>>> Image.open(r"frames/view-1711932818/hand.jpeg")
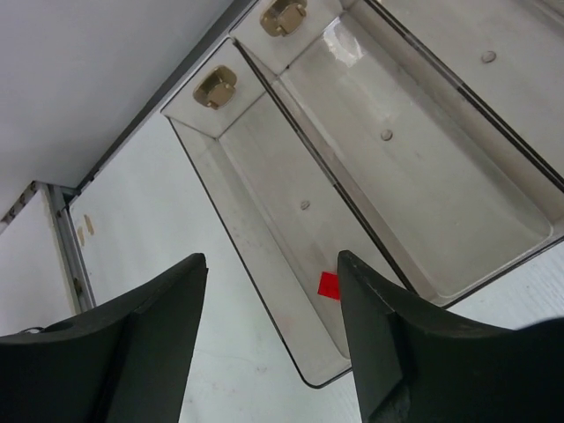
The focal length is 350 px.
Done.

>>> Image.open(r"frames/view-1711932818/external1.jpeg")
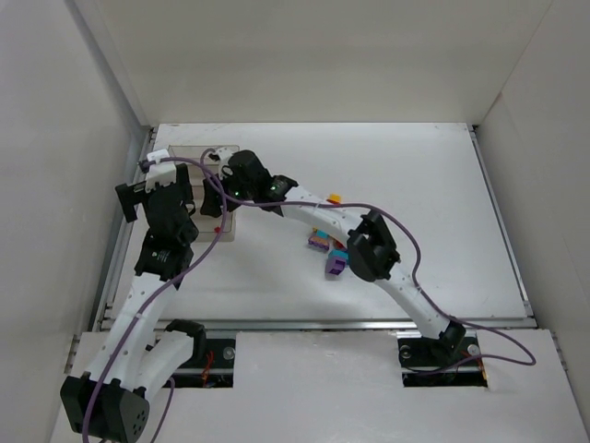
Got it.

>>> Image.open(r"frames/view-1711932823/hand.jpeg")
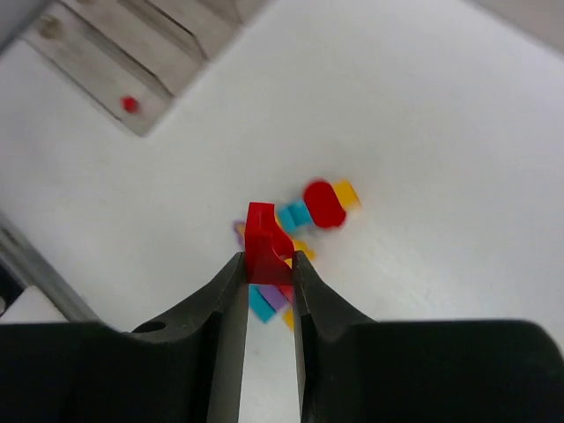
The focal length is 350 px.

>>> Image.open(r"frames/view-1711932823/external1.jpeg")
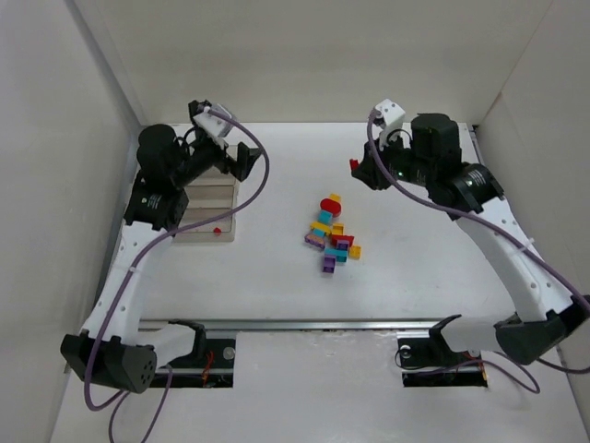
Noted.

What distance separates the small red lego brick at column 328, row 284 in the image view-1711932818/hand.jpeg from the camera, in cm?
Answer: 23.4 cm
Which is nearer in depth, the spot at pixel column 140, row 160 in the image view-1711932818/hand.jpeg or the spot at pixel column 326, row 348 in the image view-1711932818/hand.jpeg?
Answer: the spot at pixel column 326, row 348 in the image view-1711932818/hand.jpeg
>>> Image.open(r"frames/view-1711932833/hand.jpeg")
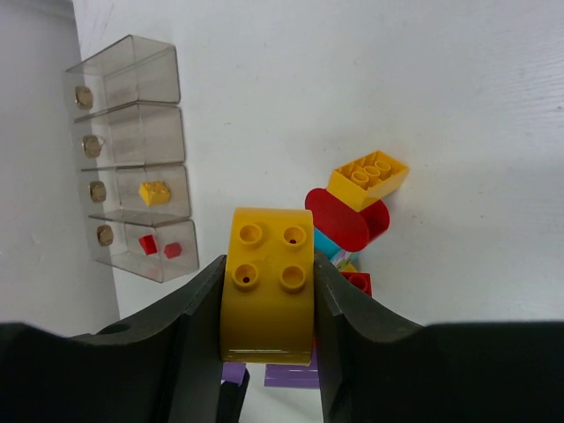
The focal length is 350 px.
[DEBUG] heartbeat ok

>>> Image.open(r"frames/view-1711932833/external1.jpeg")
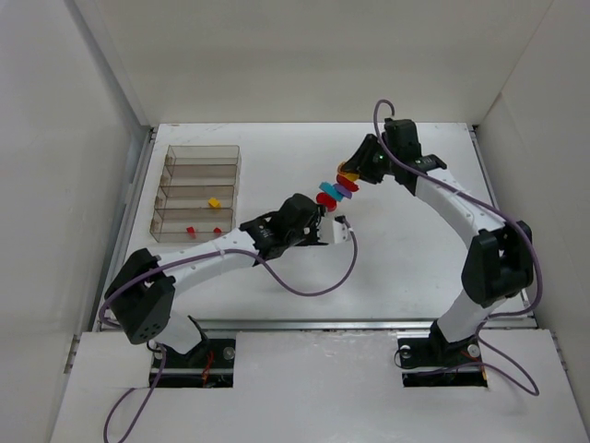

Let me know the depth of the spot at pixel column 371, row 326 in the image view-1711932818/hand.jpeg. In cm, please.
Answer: 9.3 cm
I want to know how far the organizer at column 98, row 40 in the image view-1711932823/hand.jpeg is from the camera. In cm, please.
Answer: 56.4 cm
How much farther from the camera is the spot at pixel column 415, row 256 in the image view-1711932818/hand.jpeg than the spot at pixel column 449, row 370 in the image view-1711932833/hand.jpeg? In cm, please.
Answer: 19.5 cm
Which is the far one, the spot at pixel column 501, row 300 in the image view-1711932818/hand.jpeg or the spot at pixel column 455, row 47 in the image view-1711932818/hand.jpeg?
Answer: the spot at pixel column 455, row 47 in the image view-1711932818/hand.jpeg
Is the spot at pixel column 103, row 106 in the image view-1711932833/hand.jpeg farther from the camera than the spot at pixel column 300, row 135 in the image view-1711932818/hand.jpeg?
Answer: yes
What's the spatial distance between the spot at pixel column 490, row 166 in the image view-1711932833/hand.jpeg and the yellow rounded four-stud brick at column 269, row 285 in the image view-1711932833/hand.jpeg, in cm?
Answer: 20.4 cm
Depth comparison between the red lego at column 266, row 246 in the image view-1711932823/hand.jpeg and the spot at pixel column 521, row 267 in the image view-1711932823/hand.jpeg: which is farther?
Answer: the spot at pixel column 521, row 267 in the image view-1711932823/hand.jpeg
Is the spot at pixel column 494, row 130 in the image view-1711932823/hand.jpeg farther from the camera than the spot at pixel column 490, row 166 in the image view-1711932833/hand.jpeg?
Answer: yes
